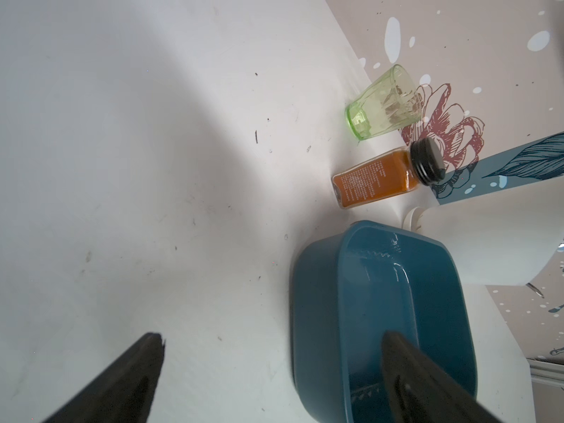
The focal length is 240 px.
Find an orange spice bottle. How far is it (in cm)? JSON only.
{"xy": [393, 173], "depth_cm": 23.9}
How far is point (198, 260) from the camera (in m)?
0.178
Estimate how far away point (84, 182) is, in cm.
14.7
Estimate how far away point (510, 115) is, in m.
0.420
